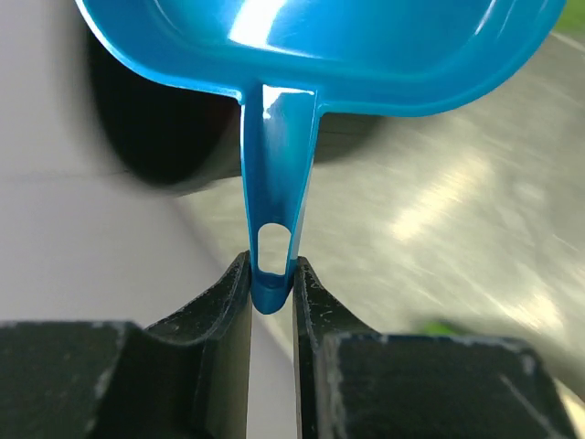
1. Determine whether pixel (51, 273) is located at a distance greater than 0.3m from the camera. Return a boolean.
True
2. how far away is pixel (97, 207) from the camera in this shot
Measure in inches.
Approx. 22.9in
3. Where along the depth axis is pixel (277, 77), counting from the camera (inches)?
Approx. 4.6in
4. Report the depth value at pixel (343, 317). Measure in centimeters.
Approx. 8.3cm
